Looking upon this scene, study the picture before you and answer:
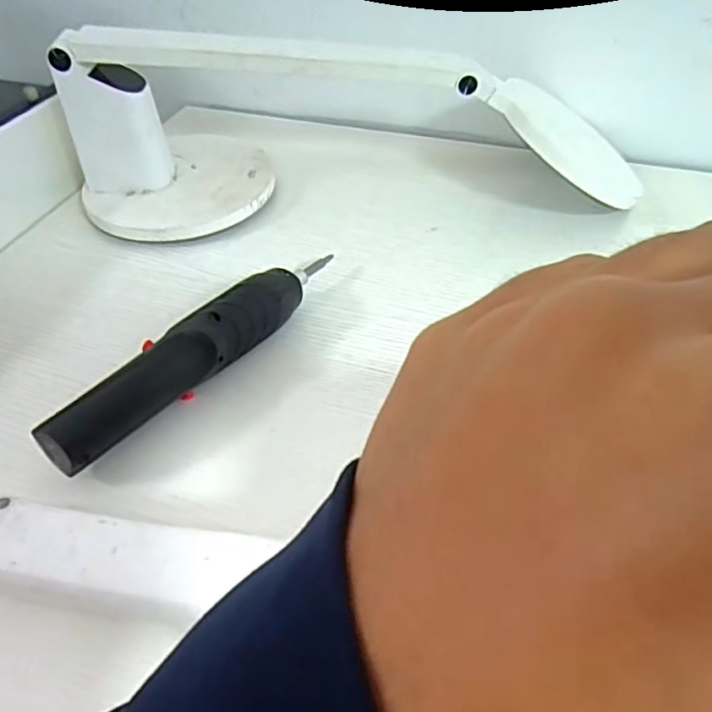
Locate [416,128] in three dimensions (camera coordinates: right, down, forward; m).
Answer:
(0.068, -0.256, 0.672)

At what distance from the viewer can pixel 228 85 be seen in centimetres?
69.1

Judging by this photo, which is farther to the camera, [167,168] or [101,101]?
[167,168]

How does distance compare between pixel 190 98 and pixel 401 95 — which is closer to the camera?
pixel 401 95

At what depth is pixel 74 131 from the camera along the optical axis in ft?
1.66

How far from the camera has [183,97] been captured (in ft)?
2.34

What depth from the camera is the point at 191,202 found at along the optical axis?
52.6 cm

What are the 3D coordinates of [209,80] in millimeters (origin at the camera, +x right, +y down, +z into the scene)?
(-170, -319, 693)

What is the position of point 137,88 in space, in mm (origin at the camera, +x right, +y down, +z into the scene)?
(-183, -224, 499)

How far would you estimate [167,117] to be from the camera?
0.71m

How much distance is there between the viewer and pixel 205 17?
647 millimetres

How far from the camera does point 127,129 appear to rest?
50.4 cm

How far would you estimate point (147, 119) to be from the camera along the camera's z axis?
50.8 cm

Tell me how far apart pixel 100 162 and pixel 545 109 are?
39.1cm

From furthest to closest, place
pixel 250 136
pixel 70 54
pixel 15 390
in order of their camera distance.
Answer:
pixel 250 136 → pixel 70 54 → pixel 15 390

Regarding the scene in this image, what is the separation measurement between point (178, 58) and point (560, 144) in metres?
0.31

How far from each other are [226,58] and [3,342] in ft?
0.90

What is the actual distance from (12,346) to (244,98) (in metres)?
0.42

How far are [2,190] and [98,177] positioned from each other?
7.8 cm

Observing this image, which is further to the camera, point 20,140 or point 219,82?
point 219,82

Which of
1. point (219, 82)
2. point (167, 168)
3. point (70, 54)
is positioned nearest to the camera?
point (70, 54)

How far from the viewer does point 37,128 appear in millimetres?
509

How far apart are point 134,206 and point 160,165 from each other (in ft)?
0.14
